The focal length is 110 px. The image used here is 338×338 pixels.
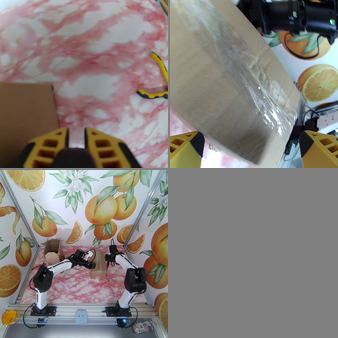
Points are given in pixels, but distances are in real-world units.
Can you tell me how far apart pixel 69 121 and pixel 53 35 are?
17.0 cm

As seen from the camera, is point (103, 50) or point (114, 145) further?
point (103, 50)

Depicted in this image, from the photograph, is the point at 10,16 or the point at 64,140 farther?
the point at 10,16

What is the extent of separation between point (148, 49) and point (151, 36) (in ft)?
0.13

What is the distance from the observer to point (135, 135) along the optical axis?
0.634 feet

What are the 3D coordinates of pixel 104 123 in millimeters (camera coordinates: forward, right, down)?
(193, 38, 74)

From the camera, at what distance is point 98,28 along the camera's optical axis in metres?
0.20

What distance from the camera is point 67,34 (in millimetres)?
196

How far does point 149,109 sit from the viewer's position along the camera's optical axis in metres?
0.19

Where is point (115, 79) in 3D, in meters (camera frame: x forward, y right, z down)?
(0.195, 0.057, -0.008)

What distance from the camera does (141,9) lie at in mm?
200

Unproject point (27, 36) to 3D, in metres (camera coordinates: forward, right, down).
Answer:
(0.196, -0.120, -0.102)

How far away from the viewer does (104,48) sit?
0.20m

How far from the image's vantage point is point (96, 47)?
0.643ft

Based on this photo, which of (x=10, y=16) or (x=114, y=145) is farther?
(x=10, y=16)

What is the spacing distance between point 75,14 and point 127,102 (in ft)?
0.68

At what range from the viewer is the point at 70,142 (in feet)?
0.63

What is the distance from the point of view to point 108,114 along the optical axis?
0.19m

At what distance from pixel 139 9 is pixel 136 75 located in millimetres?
177

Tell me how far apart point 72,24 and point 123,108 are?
194 millimetres

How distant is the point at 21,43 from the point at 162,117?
1.198 feet
